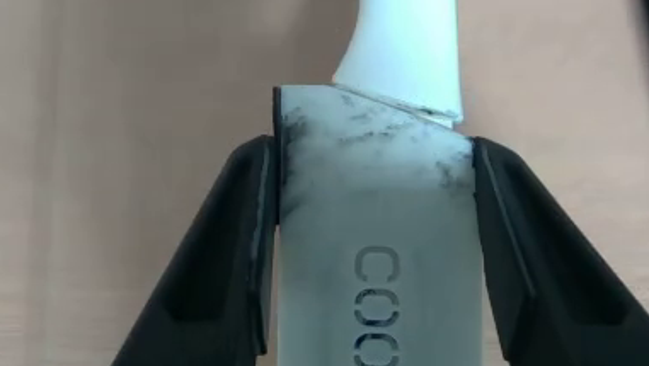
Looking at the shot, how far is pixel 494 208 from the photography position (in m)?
0.11

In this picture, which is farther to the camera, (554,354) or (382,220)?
(382,220)

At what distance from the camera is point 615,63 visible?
0.617 feet

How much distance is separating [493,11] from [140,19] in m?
0.12

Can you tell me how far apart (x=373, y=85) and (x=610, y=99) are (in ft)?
0.34

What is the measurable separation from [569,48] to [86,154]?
0.17m

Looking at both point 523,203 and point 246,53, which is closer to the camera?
point 523,203

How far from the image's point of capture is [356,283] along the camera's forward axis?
0.390 feet

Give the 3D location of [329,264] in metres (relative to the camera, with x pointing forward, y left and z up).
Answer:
(0.120, -0.001, -0.017)

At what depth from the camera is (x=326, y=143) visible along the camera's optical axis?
125 mm

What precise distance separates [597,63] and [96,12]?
17.4 centimetres

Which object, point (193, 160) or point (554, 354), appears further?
point (193, 160)

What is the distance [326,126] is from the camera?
12.5cm

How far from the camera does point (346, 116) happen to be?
0.13 metres

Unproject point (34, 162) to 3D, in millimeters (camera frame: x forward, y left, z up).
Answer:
(179, 92, 7)

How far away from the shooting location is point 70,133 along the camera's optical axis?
0.595 ft

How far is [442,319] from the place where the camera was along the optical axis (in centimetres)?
11.9

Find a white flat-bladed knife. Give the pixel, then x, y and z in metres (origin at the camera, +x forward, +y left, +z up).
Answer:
[379, 324], at (0.118, -0.012, -0.030)
